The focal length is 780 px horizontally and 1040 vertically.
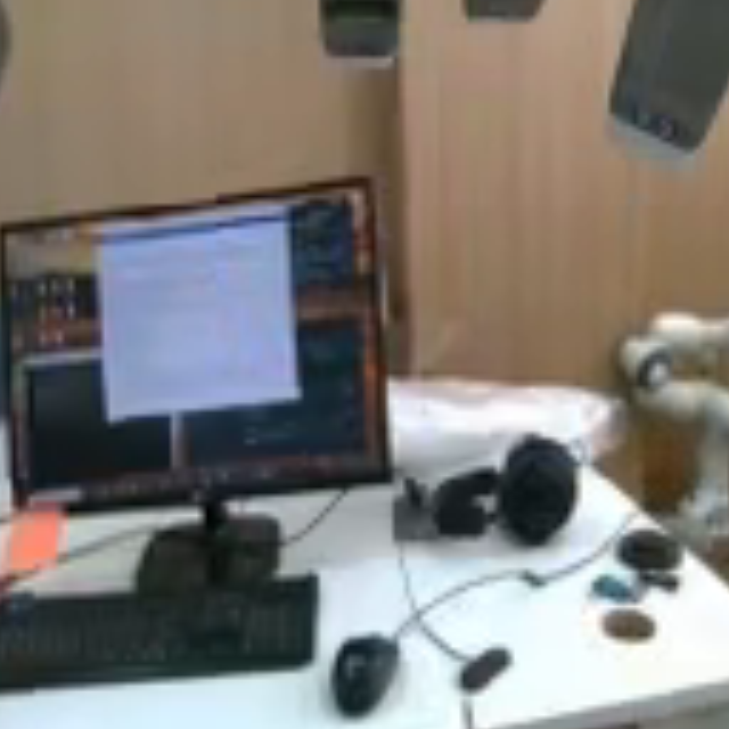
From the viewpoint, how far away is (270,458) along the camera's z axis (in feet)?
3.610

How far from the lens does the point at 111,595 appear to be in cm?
104.5

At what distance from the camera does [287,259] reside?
1.088 meters

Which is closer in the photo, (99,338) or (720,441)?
(99,338)

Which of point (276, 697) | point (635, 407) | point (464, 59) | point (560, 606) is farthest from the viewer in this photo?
point (635, 407)

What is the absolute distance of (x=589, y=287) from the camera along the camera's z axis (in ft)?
9.045

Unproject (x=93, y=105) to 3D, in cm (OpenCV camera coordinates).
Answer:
(-91.9, -66.3, 255.7)

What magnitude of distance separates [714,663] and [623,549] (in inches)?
8.47

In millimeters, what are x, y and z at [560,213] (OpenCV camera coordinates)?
(667, -392, 2691)

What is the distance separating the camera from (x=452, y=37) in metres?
2.522

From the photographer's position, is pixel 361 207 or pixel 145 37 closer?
pixel 361 207

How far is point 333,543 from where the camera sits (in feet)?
3.814

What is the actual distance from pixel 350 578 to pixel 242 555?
160mm

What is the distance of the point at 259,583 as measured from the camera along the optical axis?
1043mm

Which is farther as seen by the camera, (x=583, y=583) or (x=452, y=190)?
(x=452, y=190)

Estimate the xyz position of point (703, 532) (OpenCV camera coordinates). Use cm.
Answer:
(117.8, 43.7, 282.8)

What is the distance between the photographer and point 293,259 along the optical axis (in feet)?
3.569

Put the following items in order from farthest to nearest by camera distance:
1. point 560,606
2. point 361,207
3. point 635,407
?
point 635,407, point 361,207, point 560,606

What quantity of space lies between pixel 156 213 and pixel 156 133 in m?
1.642

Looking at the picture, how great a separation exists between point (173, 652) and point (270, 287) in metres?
0.385

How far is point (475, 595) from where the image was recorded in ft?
3.334

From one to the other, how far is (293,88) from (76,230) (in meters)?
1.696

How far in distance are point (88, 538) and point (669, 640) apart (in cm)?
84.7
